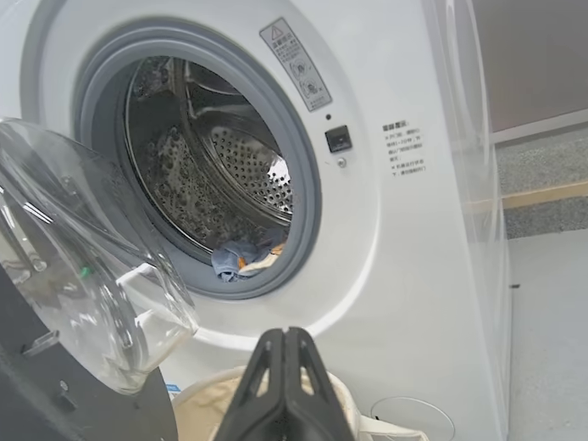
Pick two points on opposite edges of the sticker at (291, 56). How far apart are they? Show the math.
True size ≈ 8.2 cm
Opposite edges: (271, 24), (323, 105)
Apparent size = sqrt((323 - 271)^2 + (105 - 24)^2) = 96 px
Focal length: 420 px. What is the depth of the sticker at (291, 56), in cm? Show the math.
Distance = focal length * true size / apparent size = 420 * 8.2 / 96 = 35.9 cm
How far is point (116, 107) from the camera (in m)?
0.548
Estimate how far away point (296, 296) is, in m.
0.546
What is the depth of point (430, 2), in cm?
31.5
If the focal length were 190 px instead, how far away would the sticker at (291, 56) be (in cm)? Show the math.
Distance = focal length * true size / apparent size = 190 * 8.2 / 96 = 16.2 cm
